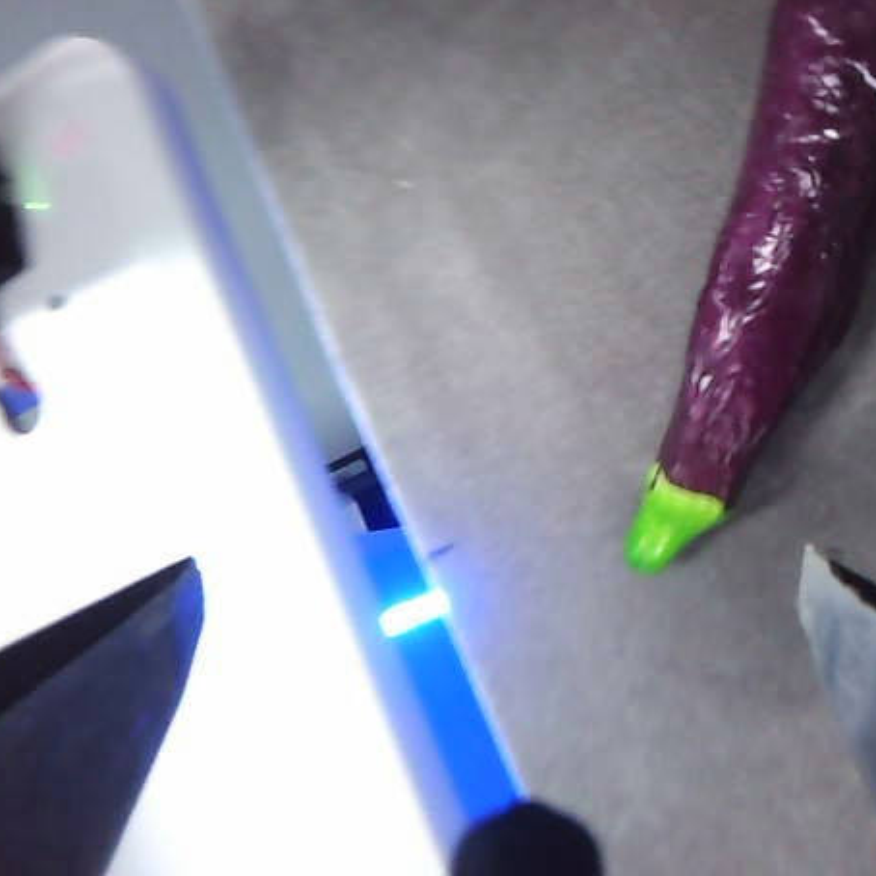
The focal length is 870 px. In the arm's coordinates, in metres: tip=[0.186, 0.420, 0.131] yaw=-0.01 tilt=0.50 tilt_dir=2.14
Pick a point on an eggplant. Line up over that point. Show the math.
Eggplant: at (790, 278)
Where the gripper would land: (633, 543)
Offset right in the picture: about 0.038 m
Offset up in the picture: about 0.063 m
Picture right, in the arm's axes = (cos(yaw), sin(yaw)) = (cos(-0.01), sin(-0.01)) = (1.000, -0.010)
Picture up, in the arm's axes = (-sin(yaw), cos(yaw)) = (0.010, 1.000)
Move = offset right * picture right + offset up * picture up = 0.038 * (1.000, -0.010) + 0.063 * (0.010, 1.000) = (0.039, 0.063) m
Goal = tip + move = (0.186, 0.420) + (0.039, 0.063) = (0.225, 0.483) m
Distance to move = sqrt(0.039^2 + 0.063^2) = 0.074 m
Lined up to begin with (within 0.02 m)? 0.074 >= 0.02, so no
